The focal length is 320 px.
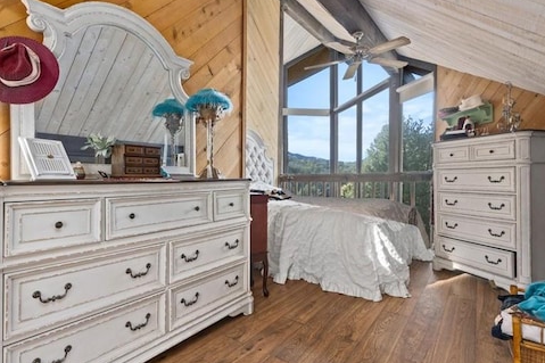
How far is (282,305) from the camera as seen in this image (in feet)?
8.33

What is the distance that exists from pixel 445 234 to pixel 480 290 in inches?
23.8

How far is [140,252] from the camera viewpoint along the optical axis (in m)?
1.61

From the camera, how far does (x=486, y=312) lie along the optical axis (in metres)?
2.44

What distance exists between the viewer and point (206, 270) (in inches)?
77.8

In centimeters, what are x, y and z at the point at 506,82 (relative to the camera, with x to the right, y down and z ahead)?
(234, -100, 323)

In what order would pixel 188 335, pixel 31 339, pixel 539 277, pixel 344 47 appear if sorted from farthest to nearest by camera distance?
pixel 344 47, pixel 539 277, pixel 188 335, pixel 31 339

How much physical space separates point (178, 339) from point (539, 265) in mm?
2903

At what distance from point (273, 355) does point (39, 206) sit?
1.44 meters

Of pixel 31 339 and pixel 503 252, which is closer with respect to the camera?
pixel 31 339

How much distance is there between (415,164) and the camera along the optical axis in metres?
4.48

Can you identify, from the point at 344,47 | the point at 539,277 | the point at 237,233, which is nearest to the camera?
the point at 237,233

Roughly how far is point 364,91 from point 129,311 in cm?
498

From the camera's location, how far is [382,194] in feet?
16.1

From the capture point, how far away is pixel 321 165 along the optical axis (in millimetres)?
6105

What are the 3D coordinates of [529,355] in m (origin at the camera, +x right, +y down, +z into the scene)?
(1.34, 0.91, 1.73)

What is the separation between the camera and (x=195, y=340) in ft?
6.56

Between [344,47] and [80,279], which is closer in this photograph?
[80,279]

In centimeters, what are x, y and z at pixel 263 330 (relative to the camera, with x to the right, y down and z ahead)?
(-7, 99, 214)

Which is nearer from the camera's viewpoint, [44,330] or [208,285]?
[44,330]

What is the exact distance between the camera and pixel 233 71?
2894 millimetres

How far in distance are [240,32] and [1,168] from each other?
2223mm

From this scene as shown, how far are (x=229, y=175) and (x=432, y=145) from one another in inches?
87.9
